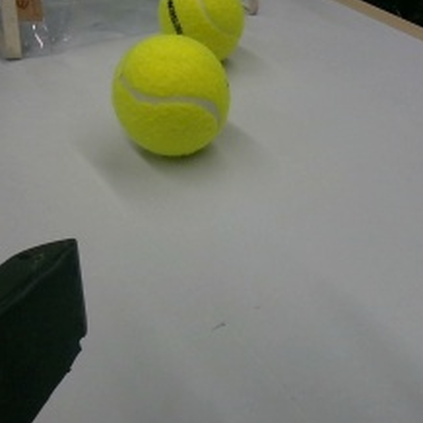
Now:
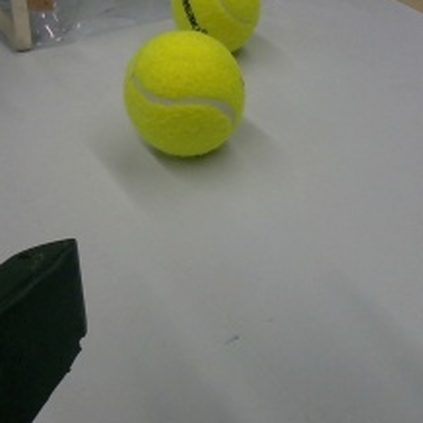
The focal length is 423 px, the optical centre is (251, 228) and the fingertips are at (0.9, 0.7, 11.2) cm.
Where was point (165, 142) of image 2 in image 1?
[152, 141]
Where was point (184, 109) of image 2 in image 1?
[171, 107]
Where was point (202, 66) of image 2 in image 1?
[189, 66]
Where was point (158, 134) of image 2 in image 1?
[145, 133]
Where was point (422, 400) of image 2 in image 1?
[413, 397]
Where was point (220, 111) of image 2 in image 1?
[206, 110]
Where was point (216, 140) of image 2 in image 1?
[202, 139]
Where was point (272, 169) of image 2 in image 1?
[257, 169]
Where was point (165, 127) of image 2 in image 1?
[153, 125]
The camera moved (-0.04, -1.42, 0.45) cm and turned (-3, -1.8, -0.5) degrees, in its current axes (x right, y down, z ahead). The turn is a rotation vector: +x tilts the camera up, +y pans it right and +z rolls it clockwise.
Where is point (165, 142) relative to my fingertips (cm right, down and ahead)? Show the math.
Same point in image 1: (152, 141)
Lens distortion: small
With the camera's turn undone = (152, 141) rotated by (3, 1.8, 0.5) degrees = (166, 118)
Disparity in y = 118 - 142 = -24 px
Pixels from centre = 118 - 228 = -110 px
Depth = (focal length * move down - pixels from centre * move ahead) / disparity = (423 * (-1.42) - (-110) * 0.45) / (-24) = (-600.66 - (-49.5)) / (-24) = -551.16 / (-24) = 23.0 cm
Right of the camera = (x - centre x) * depth / focal length = (165 - 251) * 23.0 / 423 = -4.7 cm
Down from the camera = (y - centre y) * depth / focal length = (142 - 228) * 23.0 / 423 = -4.7 cm
From the fingertips = (right, down, depth) - fingertips = (-4.7, -4.7, 23.0) - (0.9, 0.7, 11.2) = (-5.6, -5.4, 11.8) cm
Between the fingers? no
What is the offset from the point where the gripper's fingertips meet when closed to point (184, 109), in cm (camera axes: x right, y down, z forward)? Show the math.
Same point in image 1: (171, 107)
Lens distortion: small
With the camera's turn undone = (171, 107) rotated by (3, 1.8, 0.5) degrees = (185, 83)
Disparity in y = 83 - 109 = -26 px
Pixels from centre = 83 - 228 = -145 px
Depth = (focal length * move down - pixels from centre * move ahead) / disparity = (423 * (-1.42) - (-145) * 0.45) / (-26) = (-600.66 - (-65.25)) / (-26) = -535.41 / (-26) = 20.6 cm
Right of the camera = (x - centre x) * depth / focal length = (184 - 251) * 20.6 / 423 = -3.3 cm
Down from the camera = (y - centre y) * depth / focal length = (109 - 228) * 20.6 / 423 = -5.8 cm
From the fingertips = (right, down, depth) - fingertips = (-3.3, -5.8, 20.6) - (0.9, 0.7, 11.2) = (-4.2, -6.5, 9.4) cm
Between the fingers? no
